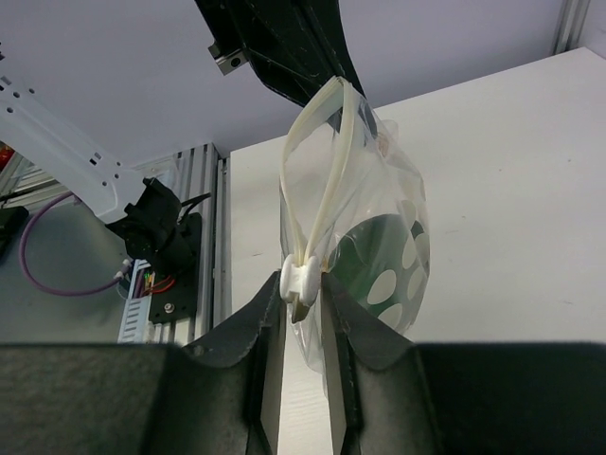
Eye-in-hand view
1. What is the distance between the camera and the spot at pixel (271,100)? (in centimetres) A rough figure will do. Say it as you would aloud.
Seventy-four centimetres
2. depth from camera for the spot at pixel (39,229)
(in centimetres) A rough figure will do. Say it as you would aloud.
Seventy-five centimetres
3. So how far away from us is the spot at pixel (579,125) in this picture? (in centimetres) A rough figure will do. Say it as you would aloud.
Fifty-seven centimetres
